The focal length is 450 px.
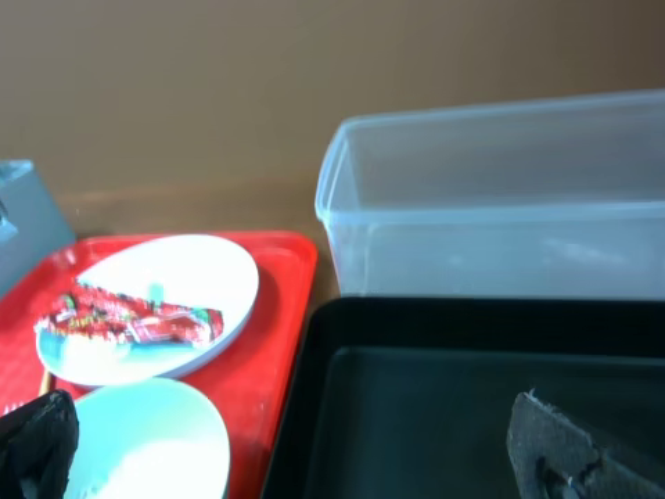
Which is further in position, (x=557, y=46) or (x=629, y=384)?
(x=557, y=46)

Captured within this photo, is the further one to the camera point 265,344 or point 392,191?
point 392,191

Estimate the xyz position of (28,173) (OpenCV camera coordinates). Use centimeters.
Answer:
(-32.5, -8.1, 45.0)

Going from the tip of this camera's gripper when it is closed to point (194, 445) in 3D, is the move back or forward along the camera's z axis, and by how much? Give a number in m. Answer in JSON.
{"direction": "forward", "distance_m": 0.152}

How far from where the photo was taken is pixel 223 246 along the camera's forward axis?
1.360ft

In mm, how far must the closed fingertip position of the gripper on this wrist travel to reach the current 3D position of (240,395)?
218

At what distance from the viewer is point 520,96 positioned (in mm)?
556

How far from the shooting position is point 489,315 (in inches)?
11.60

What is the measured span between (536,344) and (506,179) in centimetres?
18.5

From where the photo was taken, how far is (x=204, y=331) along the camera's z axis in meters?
0.326

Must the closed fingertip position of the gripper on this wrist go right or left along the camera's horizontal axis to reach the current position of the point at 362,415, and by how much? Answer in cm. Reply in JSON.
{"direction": "right", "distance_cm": 2.6}

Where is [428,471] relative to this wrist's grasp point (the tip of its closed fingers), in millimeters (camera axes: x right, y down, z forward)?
(60, 84, 150)

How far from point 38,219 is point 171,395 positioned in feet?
1.092

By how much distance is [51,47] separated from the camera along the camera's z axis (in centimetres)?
53.7

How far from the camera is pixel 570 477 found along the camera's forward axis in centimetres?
7.9

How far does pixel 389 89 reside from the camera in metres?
0.555

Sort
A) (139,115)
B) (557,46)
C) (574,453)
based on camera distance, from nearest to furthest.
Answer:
(574,453)
(557,46)
(139,115)

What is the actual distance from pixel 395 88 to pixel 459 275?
1.108ft

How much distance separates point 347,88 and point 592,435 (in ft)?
1.749

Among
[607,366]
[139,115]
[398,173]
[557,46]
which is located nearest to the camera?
[607,366]

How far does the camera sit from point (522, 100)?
1.832ft

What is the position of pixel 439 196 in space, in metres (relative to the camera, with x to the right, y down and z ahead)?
(0.105, -0.053, 0.455)

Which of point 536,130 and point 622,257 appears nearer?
point 622,257

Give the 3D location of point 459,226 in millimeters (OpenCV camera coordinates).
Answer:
(72, -13, 267)

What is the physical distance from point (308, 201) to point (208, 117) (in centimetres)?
19.0

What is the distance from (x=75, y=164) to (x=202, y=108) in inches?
8.65

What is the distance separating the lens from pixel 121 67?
547 mm
